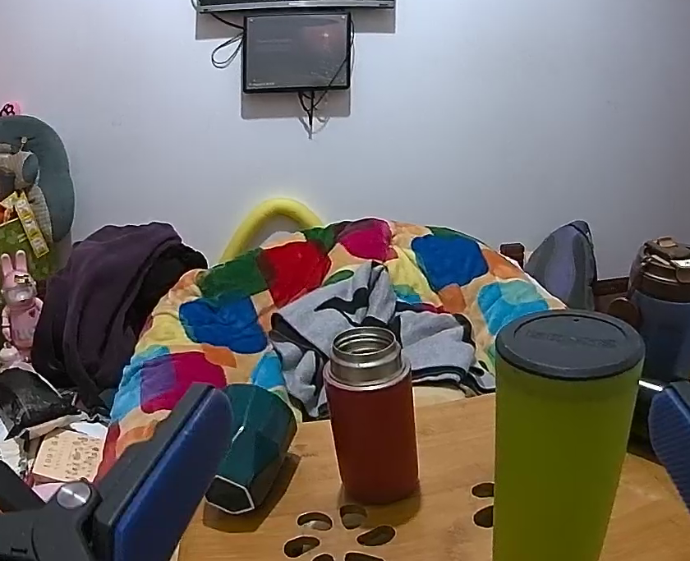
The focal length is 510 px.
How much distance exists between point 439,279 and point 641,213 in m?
1.707

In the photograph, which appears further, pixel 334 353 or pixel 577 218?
pixel 577 218

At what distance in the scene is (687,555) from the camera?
245 mm

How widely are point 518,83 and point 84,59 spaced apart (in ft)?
5.947

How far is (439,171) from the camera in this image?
6.608 feet

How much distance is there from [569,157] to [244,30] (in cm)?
148.7

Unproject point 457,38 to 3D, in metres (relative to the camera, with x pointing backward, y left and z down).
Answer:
(-1.829, -0.427, -0.975)

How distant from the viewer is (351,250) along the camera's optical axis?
1.035 metres

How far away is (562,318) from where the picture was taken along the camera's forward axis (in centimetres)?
21.9

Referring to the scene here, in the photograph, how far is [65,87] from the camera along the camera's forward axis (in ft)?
5.644

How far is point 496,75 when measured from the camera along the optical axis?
74.57 inches

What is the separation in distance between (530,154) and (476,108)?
318 millimetres

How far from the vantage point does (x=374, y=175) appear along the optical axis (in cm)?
199.6

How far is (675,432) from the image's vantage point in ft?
0.288

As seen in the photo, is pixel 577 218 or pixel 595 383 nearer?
pixel 595 383

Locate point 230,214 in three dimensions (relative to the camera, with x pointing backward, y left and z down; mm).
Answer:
(-1985, 465, -255)

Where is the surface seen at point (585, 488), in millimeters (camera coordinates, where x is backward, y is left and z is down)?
(-194, -103, 96)

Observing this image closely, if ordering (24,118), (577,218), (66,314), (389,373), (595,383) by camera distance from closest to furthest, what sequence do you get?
(595,383), (389,373), (66,314), (24,118), (577,218)

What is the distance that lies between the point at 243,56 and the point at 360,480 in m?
1.731

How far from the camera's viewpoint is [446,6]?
177.9cm

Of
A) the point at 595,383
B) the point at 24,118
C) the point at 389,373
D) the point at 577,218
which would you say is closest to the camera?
the point at 595,383

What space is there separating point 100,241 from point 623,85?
219.8 centimetres

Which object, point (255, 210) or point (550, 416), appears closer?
point (550, 416)
